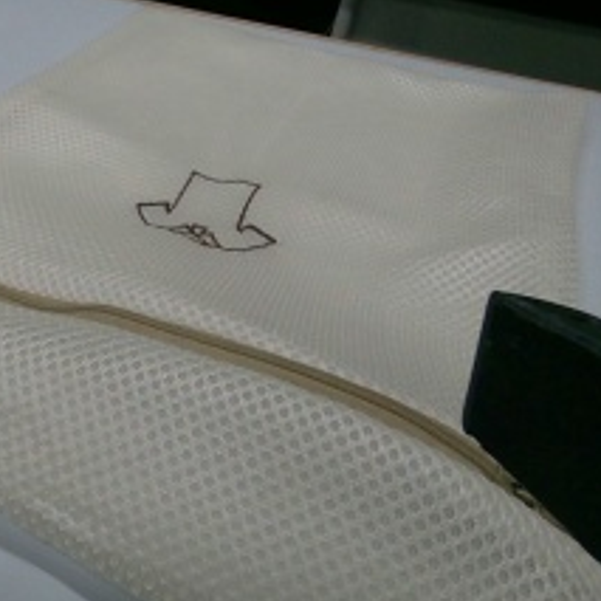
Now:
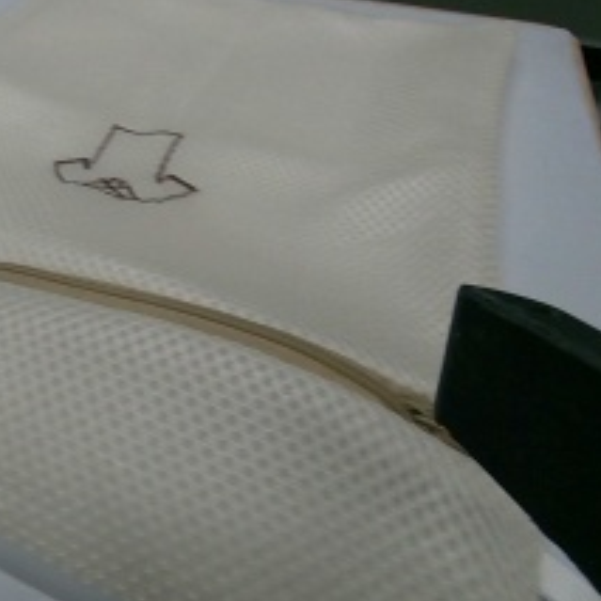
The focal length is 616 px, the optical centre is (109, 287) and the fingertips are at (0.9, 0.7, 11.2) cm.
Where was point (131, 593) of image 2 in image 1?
out of view
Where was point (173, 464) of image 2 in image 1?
[259, 509]
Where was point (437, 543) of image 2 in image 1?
out of view
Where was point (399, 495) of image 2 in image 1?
[504, 568]
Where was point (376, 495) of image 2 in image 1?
[484, 566]
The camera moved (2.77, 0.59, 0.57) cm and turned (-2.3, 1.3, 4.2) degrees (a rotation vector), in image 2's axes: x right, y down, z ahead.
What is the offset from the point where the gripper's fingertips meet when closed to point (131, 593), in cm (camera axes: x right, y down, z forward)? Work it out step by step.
In image 1: out of view, so can't triangulate
Estimated depth ~ 13.7 cm
Right of the camera = (x - centre x) * depth / focal length = (131 - 109) * 13.7 / 616 = 0.5 cm
Down from the camera = (y - centre y) * depth / focal length = (593 - 287) * 13.7 / 616 = 6.8 cm
From the fingertips = (right, down, depth) - fingertips = (0.5, 6.8, 13.7) - (0.9, 0.7, 11.2) = (-0.4, 6.1, 2.5) cm
Between the fingers? no
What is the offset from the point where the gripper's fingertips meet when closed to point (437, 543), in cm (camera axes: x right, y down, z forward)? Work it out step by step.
In image 1: out of view, so can't triangulate
Estimated depth ~ 13.2 cm
Right of the camera = (x - centre x) * depth / focal length = (437 - 109) * 13.2 / 616 = 7.0 cm
Down from the camera = (y - centre y) * depth / focal length = (543 - 287) * 13.2 / 616 = 5.5 cm
From the fingertips = (right, down, depth) - fingertips = (7.0, 5.5, 13.2) - (0.9, 0.7, 11.2) = (6.1, 4.8, 2.0) cm
Between the fingers? no
